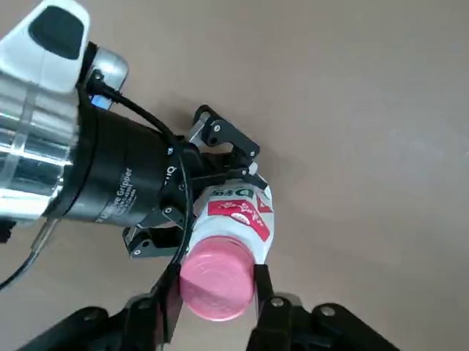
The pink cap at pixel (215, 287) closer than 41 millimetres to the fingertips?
Yes
